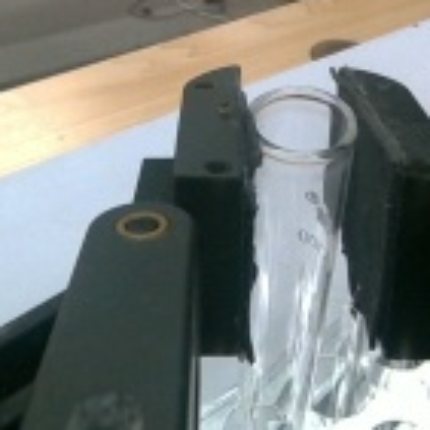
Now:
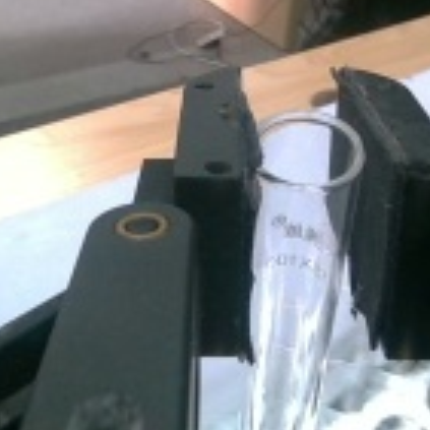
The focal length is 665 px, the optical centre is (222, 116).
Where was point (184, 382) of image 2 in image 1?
on the gripper
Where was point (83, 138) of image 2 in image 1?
[63, 99]
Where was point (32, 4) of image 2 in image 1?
out of view
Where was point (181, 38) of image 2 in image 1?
out of view
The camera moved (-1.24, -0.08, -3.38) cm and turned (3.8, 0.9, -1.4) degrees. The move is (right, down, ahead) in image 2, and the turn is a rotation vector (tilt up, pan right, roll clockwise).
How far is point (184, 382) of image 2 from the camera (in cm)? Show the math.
Same point in image 1: it moves with the camera, so can't triangulate
Estimated depth ~ 5.2 cm
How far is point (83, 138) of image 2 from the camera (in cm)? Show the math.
Same point in image 1: (63, 99)
Lens distortion: small
Without the rotation = (63, 99) rotated by (-3.8, -0.9, 1.4) degrees = (52, 139)
Parallax in x = 52 - 83 = -31 px
Pixels from centre = 52 - 222 = -170 px
Depth = (focal length * move right - pixels from centre * move ahead) / parallax = (665 * (-1.24) - (-170) * (-3.38)) / (-31) = (-824.6 - 574.6) / (-31) = -1399.2 / (-31) = 45.1 cm
